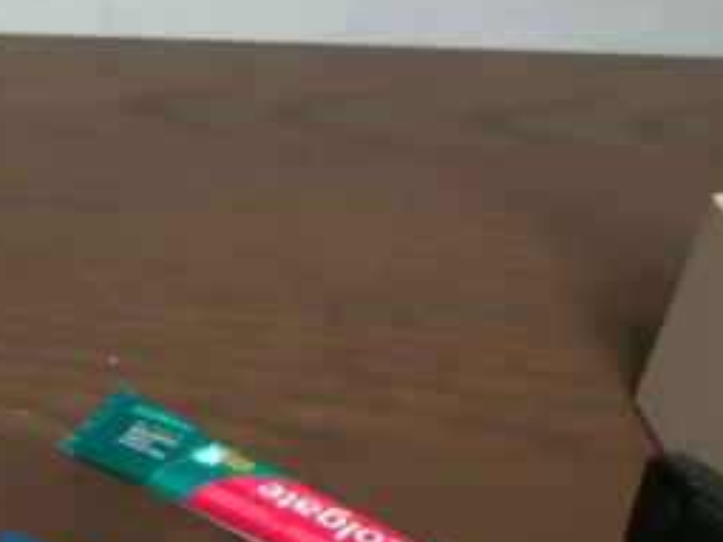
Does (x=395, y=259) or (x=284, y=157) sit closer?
(x=395, y=259)

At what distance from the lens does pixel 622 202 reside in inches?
19.41

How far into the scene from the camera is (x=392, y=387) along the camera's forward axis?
36.1cm

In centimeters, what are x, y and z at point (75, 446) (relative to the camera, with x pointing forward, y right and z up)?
(30.5, -9.6, -6.0)

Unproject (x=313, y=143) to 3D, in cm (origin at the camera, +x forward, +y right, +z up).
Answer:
(50.5, -2.7, 7.0)

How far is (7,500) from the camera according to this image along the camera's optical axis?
0.950 feet

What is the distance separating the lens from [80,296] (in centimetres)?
37.4

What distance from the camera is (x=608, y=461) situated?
0.348 meters

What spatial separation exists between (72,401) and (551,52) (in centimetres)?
43.5

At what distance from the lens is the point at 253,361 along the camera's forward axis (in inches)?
14.20

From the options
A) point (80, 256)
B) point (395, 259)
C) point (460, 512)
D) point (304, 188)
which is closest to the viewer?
point (460, 512)

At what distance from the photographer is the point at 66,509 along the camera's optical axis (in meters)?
0.292

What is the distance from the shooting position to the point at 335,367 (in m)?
0.365

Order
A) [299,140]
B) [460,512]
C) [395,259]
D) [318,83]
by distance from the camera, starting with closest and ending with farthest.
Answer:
[460,512] < [395,259] < [299,140] < [318,83]

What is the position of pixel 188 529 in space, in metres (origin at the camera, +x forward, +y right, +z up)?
(0.293, -0.055, -0.081)

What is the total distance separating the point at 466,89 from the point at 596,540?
32.6 centimetres

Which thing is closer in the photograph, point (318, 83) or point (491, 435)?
point (491, 435)

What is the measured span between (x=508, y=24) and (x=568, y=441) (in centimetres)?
35.2

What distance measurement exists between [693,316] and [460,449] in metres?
0.089

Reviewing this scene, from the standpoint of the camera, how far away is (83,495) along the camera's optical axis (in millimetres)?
297

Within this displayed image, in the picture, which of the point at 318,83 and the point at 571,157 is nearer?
the point at 571,157

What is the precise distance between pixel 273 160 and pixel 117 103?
106mm

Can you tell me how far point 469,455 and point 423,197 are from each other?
166mm
